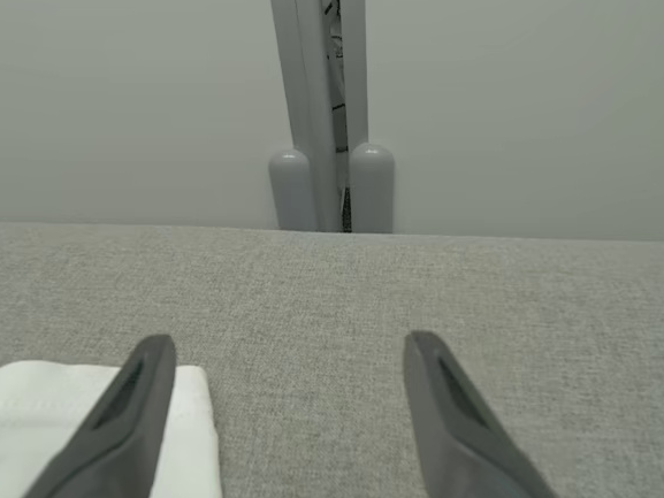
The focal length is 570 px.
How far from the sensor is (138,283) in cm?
23.7

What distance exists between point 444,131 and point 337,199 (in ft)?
0.369

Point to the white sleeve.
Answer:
(6, 461)

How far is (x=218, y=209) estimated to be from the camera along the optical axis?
57.1cm

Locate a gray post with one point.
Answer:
[315,69]

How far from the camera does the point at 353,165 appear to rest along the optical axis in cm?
50.9

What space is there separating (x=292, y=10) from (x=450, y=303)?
12.04 inches

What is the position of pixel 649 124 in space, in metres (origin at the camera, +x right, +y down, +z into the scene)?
(0.232, -0.091, 0.448)

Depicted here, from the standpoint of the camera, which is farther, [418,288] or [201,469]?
[418,288]

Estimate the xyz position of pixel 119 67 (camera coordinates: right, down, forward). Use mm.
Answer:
(-185, -157, 488)

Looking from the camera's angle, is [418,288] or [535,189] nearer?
[418,288]

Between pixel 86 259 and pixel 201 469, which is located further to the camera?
pixel 86 259

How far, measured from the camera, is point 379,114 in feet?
1.587

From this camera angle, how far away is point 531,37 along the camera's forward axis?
42.6 cm

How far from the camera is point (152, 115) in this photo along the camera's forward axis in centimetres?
51.5

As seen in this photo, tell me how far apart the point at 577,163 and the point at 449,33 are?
0.149 meters

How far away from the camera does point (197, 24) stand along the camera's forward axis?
1.493ft

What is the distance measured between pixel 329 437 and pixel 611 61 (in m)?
0.375

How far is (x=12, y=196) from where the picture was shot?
599mm
